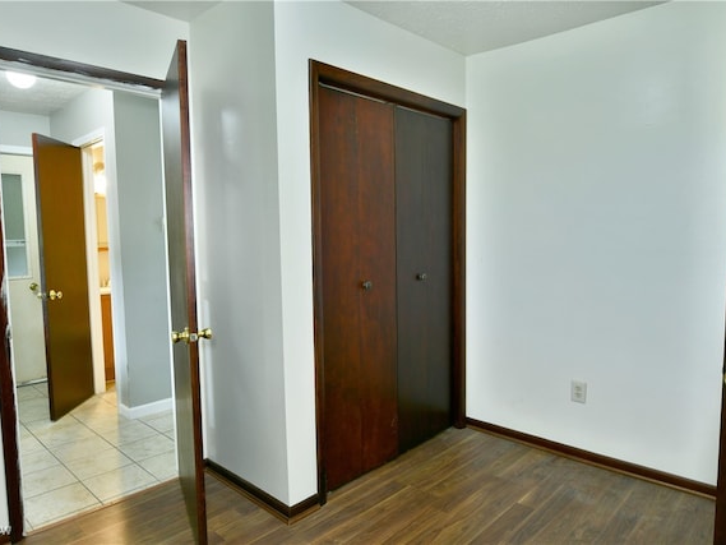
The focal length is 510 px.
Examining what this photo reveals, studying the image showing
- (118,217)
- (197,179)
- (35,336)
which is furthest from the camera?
(35,336)

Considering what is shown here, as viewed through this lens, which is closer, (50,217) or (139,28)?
(139,28)

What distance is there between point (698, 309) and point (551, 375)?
0.82 metres

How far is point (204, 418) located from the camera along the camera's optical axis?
9.06 feet

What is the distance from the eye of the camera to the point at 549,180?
2823 mm

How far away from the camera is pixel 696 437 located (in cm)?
244

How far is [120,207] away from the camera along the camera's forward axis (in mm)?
3414

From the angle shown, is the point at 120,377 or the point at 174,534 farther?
the point at 120,377

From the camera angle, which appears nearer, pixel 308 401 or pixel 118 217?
pixel 308 401

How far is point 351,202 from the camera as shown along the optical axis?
2.52 metres

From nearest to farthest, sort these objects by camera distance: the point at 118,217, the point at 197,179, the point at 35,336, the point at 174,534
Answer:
the point at 174,534 < the point at 197,179 < the point at 118,217 < the point at 35,336

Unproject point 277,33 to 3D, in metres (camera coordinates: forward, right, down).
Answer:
(2.09, -0.35, -0.98)

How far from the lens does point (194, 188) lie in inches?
105

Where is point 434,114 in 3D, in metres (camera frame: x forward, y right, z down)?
(2.99, 0.42, -0.92)

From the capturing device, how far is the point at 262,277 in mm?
2260

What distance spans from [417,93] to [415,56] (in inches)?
7.6

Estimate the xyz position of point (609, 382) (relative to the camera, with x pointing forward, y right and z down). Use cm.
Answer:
(269, 128, 57)

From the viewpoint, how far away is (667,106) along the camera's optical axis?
7.94ft

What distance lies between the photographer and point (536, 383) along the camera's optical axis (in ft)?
9.74

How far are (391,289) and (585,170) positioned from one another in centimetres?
119

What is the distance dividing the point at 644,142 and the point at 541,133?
20.7 inches

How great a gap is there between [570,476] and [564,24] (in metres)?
2.31

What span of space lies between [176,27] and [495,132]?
183cm
